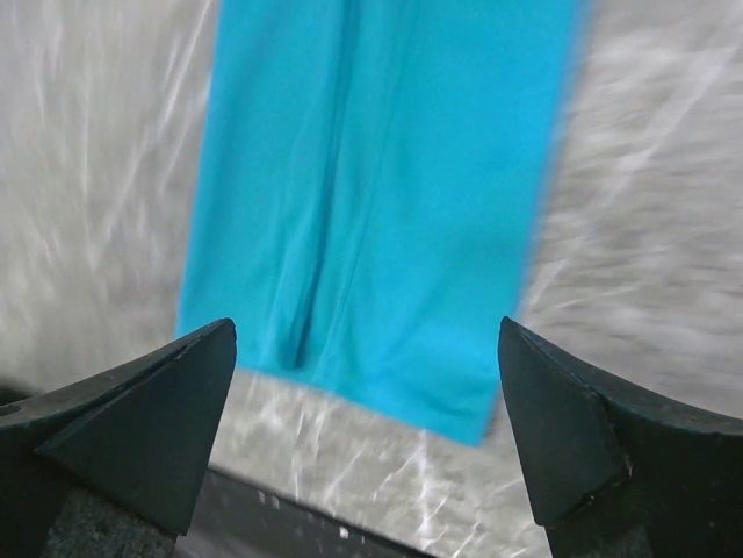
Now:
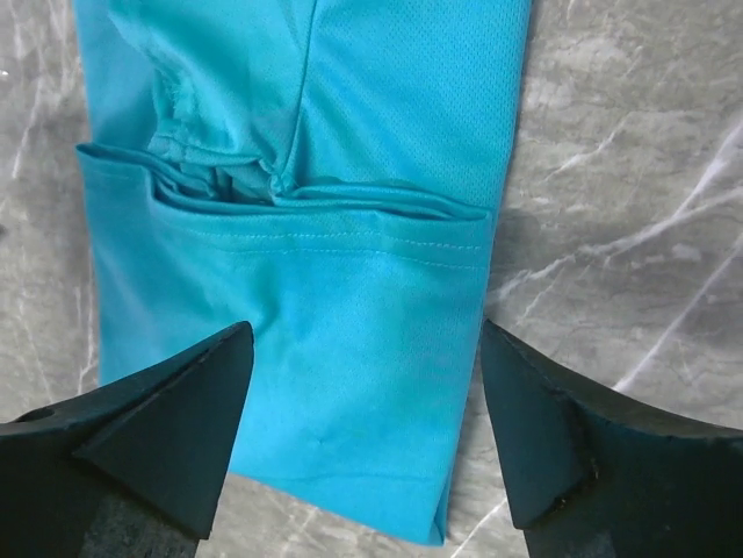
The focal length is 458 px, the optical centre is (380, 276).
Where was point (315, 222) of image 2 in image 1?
out of view
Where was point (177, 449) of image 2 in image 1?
on the gripper
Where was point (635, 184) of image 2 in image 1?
out of view
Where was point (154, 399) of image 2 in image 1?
on the gripper
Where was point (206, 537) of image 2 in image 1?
on the gripper
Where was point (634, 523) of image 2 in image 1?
on the gripper
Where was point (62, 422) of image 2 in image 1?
on the gripper
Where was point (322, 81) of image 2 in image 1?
out of view
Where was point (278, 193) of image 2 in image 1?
out of view
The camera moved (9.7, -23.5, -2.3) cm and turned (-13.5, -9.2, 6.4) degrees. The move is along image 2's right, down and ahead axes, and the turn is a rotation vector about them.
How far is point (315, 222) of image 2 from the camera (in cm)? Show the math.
In image 1: out of view, so can't triangulate
Estimated depth: about 19.4 cm
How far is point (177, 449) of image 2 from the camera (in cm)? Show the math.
In image 1: it moves with the camera, so can't triangulate
Estimated depth: about 9.4 cm
